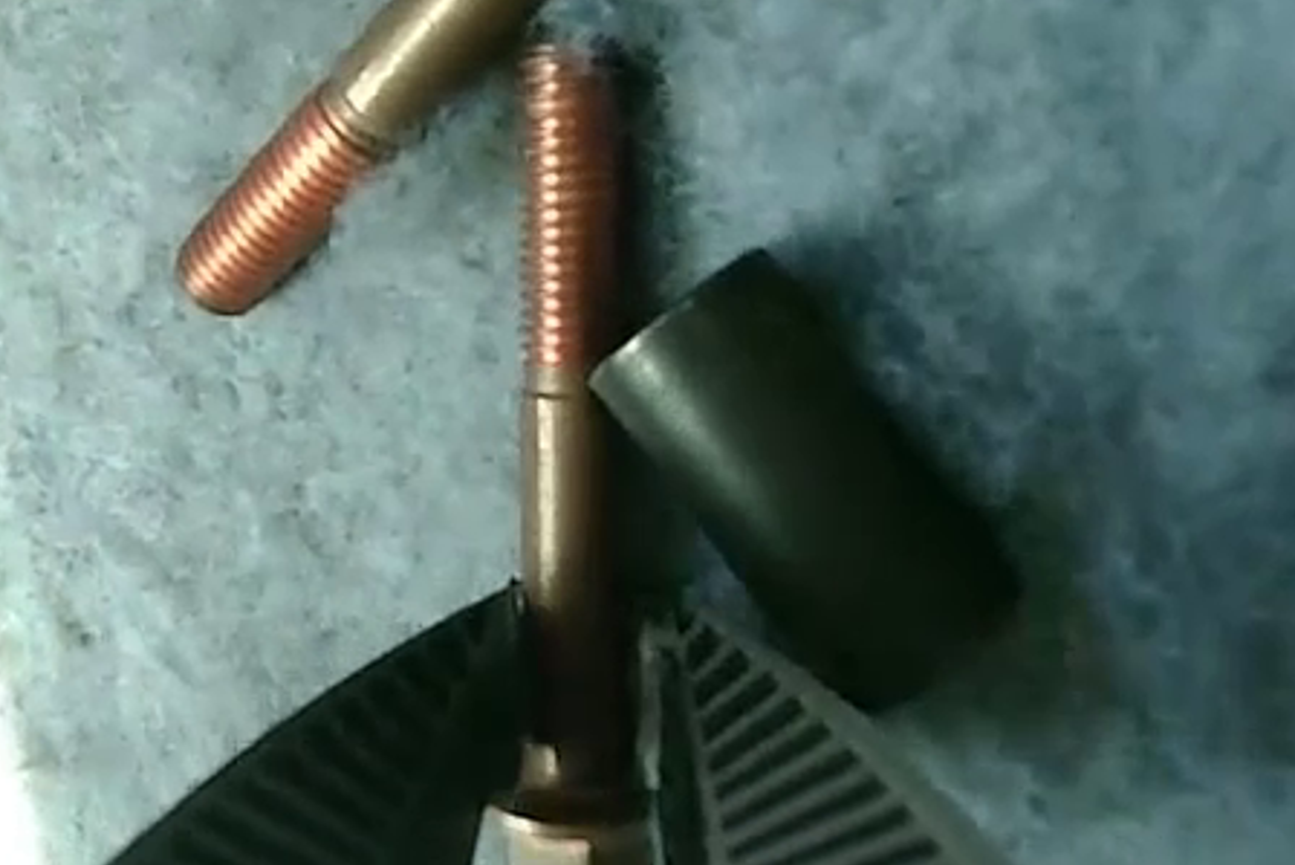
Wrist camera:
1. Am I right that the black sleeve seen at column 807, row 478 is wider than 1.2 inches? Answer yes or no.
No
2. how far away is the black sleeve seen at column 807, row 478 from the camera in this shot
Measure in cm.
About 10.1 centimetres
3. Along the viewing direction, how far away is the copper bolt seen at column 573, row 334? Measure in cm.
About 11.4 centimetres
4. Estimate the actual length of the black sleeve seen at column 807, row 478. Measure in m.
About 0.035 metres
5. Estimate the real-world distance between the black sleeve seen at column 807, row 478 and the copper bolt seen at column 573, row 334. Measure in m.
About 0.026 metres
